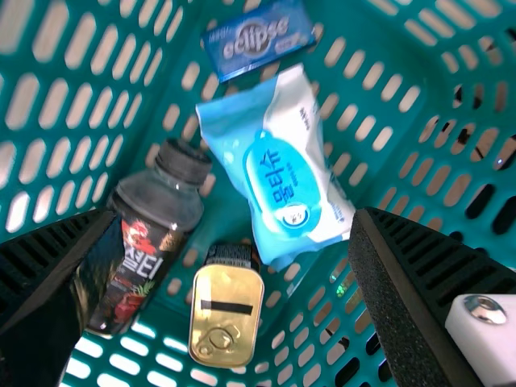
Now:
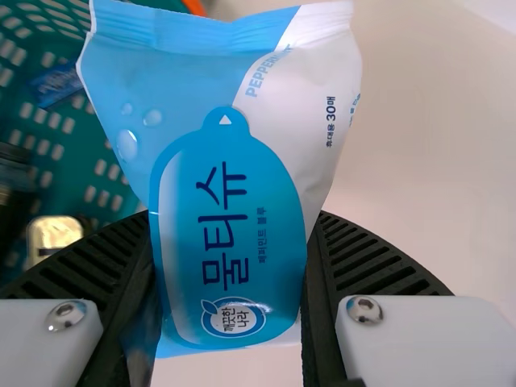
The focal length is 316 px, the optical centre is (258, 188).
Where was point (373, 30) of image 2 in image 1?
out of view
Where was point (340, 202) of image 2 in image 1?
out of view
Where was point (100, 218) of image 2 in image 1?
hidden
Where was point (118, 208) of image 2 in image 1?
hidden
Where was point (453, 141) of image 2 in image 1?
out of view
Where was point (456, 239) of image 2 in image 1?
out of view
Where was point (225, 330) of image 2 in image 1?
moved
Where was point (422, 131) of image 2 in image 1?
out of view
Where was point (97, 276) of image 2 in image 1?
on the gripper
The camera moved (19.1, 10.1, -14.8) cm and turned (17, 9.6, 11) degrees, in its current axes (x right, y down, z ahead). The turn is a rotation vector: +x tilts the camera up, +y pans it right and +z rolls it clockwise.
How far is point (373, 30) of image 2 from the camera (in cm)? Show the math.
Match in image 1: out of view, so can't triangulate
Depth ≈ 33.3 cm
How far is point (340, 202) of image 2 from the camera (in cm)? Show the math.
Match in image 1: out of view, so can't triangulate
Depth ≈ 32.3 cm
